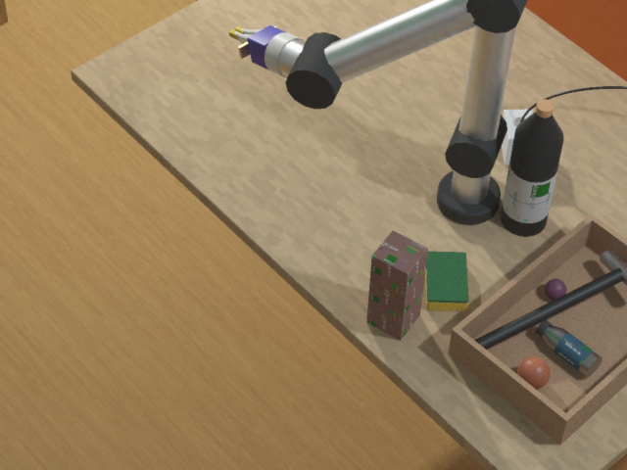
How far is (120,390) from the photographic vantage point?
390.9 centimetres

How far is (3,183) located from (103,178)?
26.7cm

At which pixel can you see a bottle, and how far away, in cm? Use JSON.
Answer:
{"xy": [569, 349], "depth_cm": 281.0}

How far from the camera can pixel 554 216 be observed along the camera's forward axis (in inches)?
120.31

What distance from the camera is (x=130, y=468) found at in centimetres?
377.2

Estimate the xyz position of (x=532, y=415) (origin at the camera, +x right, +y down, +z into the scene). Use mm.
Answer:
(375, 309, 2753)

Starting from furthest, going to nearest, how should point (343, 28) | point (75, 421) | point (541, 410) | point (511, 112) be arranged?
point (75, 421)
point (343, 28)
point (511, 112)
point (541, 410)

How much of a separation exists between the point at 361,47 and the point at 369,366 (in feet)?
4.62

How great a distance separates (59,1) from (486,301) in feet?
7.71

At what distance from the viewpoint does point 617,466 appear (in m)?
3.80

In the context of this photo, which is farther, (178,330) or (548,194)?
(178,330)

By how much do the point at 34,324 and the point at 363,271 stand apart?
4.379 ft

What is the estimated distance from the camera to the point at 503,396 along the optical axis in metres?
2.79

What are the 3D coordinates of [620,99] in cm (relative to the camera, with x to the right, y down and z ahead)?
(62.1, -27.4, 325.5)

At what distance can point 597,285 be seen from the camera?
287.1cm

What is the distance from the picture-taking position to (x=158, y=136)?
3.17 meters

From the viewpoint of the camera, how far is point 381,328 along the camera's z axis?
113.20 inches

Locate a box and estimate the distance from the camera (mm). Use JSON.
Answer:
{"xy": [396, 285], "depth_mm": 2758}
